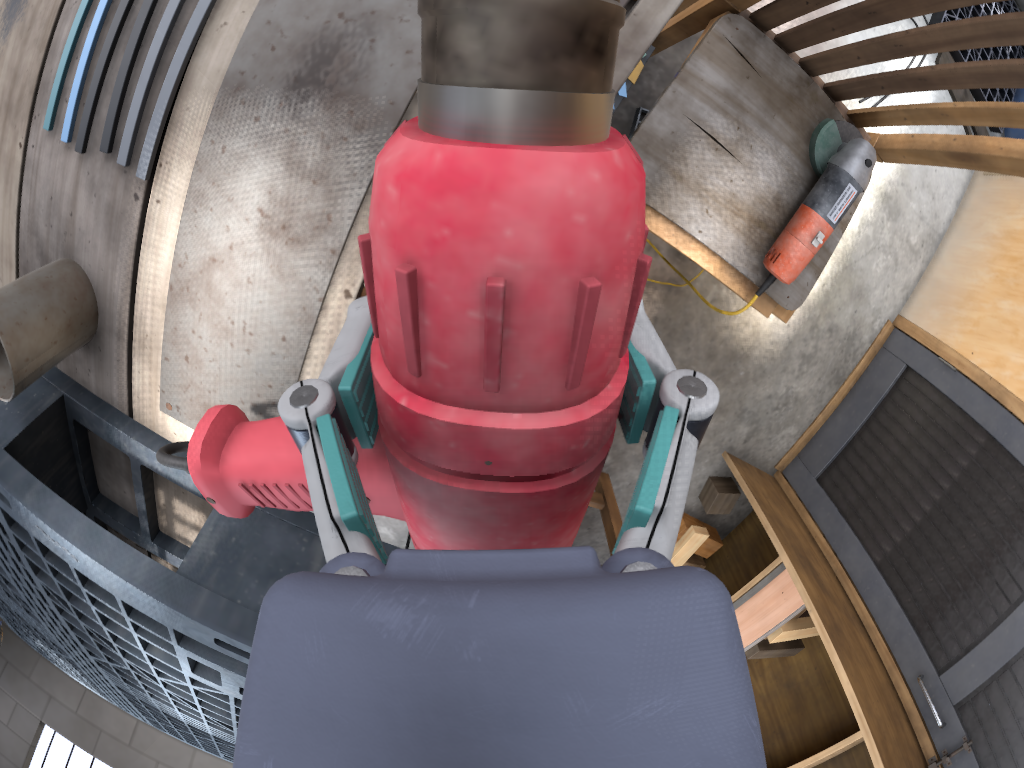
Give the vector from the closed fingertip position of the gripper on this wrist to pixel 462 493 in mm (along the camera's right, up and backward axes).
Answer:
(-7, -41, 32)

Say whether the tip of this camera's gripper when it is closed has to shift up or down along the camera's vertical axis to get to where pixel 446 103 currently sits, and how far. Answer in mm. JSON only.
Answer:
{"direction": "up", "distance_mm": 30}

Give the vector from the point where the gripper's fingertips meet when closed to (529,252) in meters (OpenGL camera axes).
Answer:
(0.007, 0.006, 0.071)

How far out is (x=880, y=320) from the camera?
3.619 feet

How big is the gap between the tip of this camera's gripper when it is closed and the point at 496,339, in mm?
62

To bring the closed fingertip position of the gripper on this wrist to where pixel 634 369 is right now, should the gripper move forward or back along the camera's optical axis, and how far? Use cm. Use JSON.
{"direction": "back", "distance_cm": 2.7}

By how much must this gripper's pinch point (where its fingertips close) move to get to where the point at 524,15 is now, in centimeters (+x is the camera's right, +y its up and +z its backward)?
(0.6, 3.8, 8.9)

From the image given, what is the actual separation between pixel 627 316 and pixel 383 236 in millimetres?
49

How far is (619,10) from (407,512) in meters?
0.136

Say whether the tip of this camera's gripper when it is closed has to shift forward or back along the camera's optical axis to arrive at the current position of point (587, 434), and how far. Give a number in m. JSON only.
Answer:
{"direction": "back", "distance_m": 0.041}

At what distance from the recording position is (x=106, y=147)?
7.59 inches

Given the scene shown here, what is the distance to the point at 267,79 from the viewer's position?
0.194 meters

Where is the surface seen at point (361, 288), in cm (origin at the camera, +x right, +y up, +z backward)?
(-10.1, 6.4, -27.7)

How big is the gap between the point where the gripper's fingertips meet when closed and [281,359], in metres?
0.225

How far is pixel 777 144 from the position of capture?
1.520ft

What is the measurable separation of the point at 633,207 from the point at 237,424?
0.176 metres

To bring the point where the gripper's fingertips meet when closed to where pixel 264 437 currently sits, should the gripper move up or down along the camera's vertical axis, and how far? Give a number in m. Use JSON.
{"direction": "down", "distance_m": 0.035}

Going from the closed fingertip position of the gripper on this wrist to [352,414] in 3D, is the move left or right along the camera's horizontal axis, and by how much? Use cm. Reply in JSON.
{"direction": "left", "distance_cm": 3.7}

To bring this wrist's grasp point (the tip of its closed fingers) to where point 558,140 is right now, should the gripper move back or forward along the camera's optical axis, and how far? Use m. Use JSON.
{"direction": "back", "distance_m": 0.074}

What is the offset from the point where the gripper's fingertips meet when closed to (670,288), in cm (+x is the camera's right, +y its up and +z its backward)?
(41.4, 23.2, -92.8)
